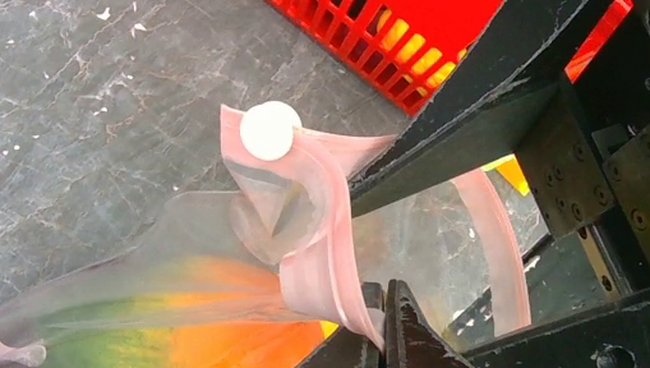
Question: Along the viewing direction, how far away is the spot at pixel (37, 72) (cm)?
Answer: Around 41.6 cm

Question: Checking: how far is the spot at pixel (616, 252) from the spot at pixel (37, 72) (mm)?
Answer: Around 396 mm

